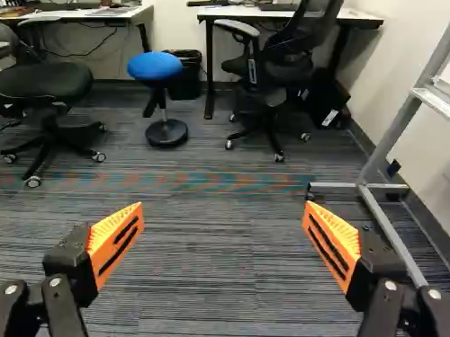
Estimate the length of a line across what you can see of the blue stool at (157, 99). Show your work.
Actual span ≈ 61.2 cm
Endpoints: (153, 52), (161, 146)
Span in pixels = √((161 − 153)² + (146 − 52)²) = 94 px
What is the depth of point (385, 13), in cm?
140.0
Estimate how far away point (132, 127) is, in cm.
181.8
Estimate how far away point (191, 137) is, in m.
1.722
